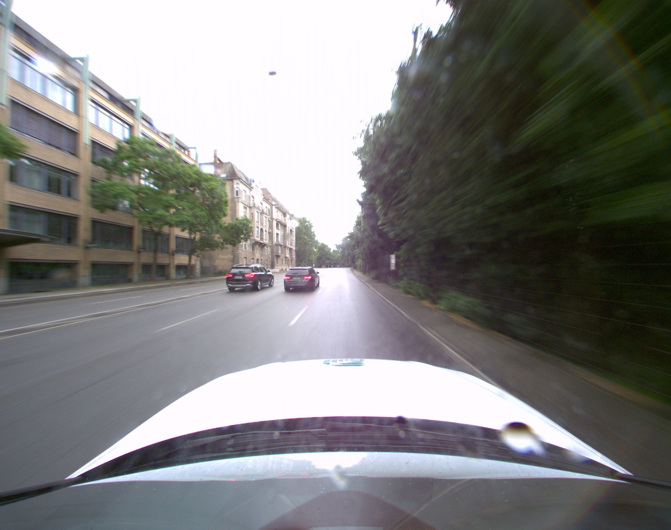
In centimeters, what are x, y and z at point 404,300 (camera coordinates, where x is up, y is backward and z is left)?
(-134, -915, -234)

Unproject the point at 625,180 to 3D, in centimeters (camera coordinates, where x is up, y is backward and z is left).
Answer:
(68, -209, -238)

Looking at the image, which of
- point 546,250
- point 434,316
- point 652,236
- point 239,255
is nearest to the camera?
point 652,236

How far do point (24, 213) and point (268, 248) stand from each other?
44847mm

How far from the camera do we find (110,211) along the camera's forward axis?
23.8 metres

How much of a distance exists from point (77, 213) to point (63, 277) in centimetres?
604

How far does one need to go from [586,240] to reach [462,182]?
1.82 metres

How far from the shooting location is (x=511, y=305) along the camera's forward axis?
19.6 ft

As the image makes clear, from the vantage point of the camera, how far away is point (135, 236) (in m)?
29.8

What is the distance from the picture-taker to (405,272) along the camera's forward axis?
11902 mm

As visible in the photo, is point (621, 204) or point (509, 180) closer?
point (621, 204)

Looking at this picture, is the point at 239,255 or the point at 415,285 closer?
the point at 415,285

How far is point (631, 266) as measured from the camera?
3.00 m

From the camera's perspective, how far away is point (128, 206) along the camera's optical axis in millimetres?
25637

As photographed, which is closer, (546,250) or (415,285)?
(546,250)

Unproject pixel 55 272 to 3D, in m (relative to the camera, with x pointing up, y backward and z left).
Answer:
(-0.75, -22.51, 25.50)

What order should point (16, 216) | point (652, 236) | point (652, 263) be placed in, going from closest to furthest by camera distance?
point (652, 236)
point (652, 263)
point (16, 216)

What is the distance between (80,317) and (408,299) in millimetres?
10716

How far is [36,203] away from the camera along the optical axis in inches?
806

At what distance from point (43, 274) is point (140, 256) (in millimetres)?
7987

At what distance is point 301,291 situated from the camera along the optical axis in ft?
45.8

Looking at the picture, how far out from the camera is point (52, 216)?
22154 mm

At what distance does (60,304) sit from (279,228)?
212 ft
